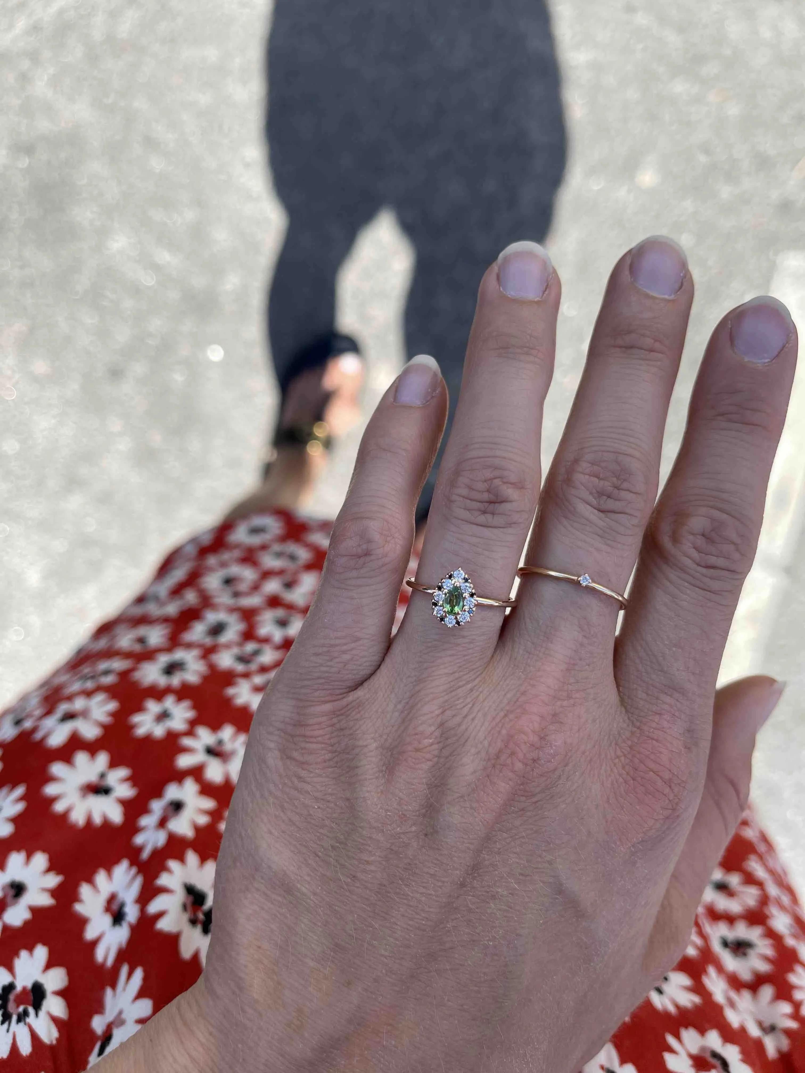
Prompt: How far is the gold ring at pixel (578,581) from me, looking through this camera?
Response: In this image, the depth of the gold ring at pixel (578,581) is roughly 15.8 cm.

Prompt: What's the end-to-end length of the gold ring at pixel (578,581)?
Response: The longest visible dimension of the gold ring at pixel (578,581) is 1.9 cm.

